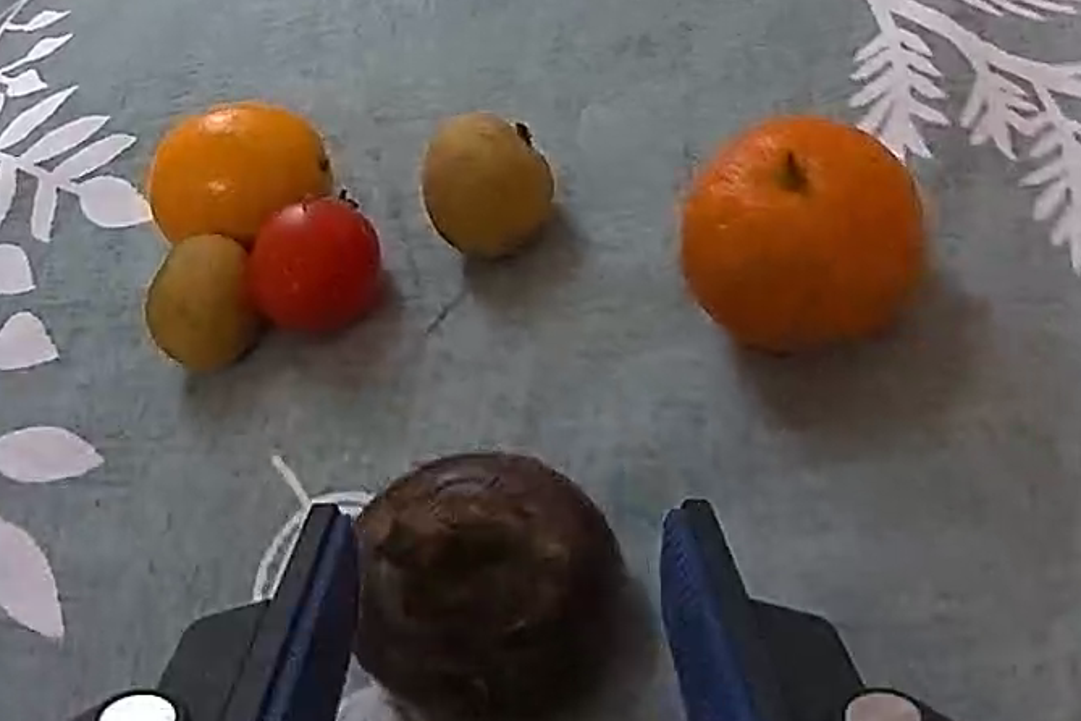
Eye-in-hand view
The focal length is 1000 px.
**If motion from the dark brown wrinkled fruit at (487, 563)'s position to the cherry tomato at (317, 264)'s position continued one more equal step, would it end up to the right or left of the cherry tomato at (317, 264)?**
Left.

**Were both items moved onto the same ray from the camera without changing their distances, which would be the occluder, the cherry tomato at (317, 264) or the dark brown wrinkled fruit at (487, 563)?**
The dark brown wrinkled fruit.

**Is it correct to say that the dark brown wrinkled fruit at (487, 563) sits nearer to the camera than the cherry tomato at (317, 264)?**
Yes.

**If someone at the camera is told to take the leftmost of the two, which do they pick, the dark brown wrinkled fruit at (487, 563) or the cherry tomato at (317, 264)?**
The cherry tomato.

